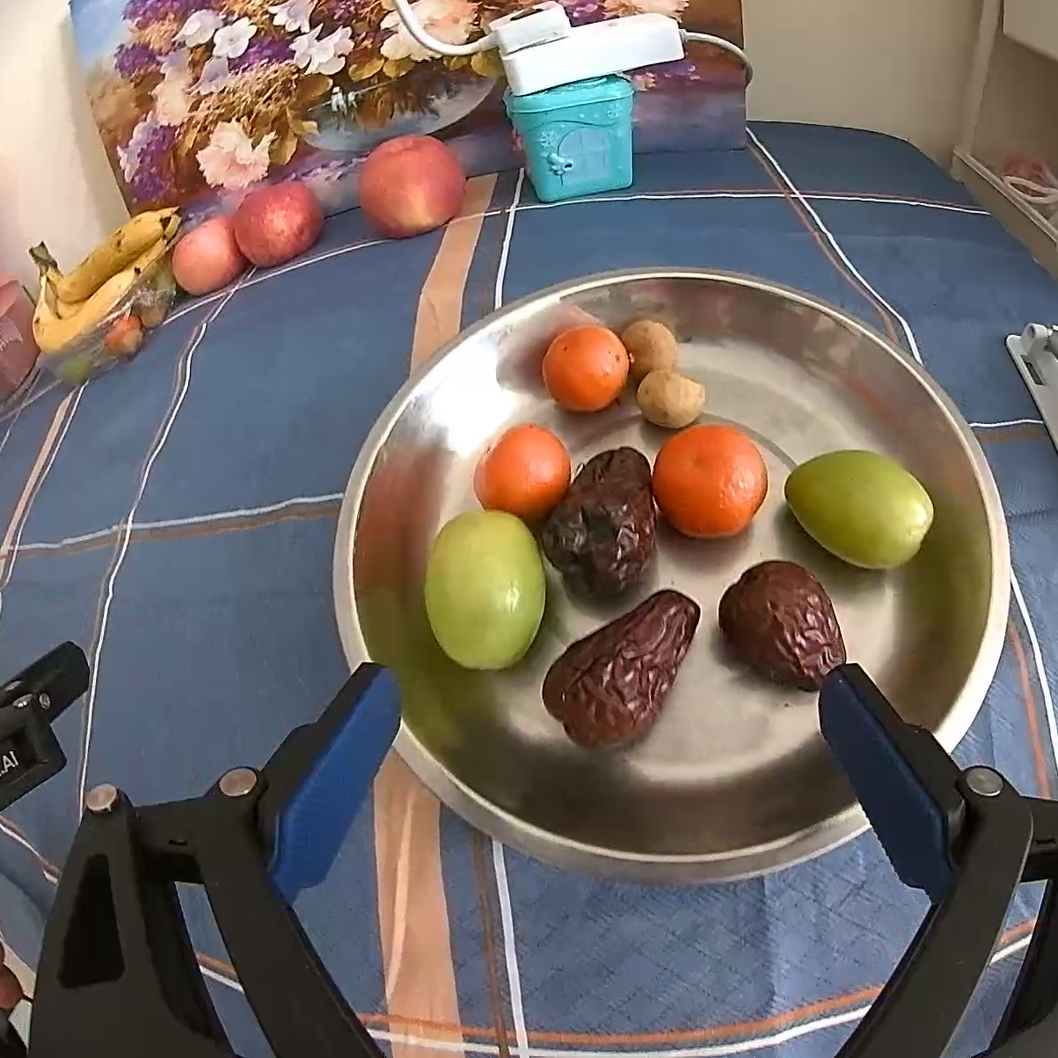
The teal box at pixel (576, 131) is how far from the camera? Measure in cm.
28.3 centimeters.
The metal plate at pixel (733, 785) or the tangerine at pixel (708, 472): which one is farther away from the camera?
The tangerine.
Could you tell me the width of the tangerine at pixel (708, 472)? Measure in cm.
3.8 centimeters.
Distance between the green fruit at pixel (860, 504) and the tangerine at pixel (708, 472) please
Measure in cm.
5.1 centimeters.
